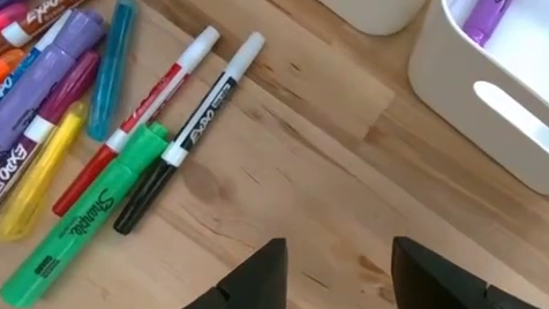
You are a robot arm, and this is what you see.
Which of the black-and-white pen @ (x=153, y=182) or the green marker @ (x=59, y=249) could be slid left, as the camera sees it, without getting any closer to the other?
the green marker
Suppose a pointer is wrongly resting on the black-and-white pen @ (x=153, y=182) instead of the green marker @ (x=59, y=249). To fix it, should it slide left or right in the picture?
left
